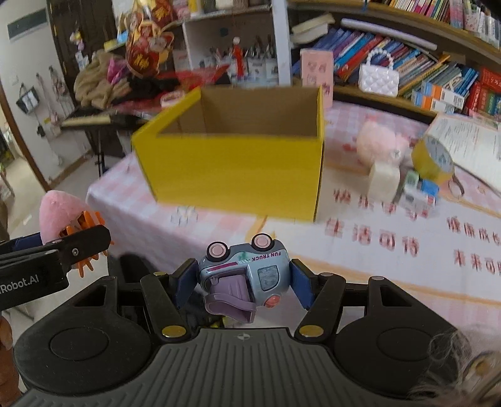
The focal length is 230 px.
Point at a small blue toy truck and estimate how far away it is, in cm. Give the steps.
Pixel: (247, 275)
Endpoints: (201, 288), (290, 271)
Span in pixels = √((290 - 201)² + (288 - 271)²) = 91 px
Physical span ≈ 4.8 cm
Depth = focal length × physical span / span in pixels = 230 × 4.8 / 91 = 12.1 cm
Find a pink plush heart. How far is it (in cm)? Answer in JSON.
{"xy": [58, 213], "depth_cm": 12.4}
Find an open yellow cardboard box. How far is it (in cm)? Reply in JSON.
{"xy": [232, 169], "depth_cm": 26.7}
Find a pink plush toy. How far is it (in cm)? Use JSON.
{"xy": [380, 142], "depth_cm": 27.8}
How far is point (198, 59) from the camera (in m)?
0.827
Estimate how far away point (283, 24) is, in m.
0.515
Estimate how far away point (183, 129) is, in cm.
38.7
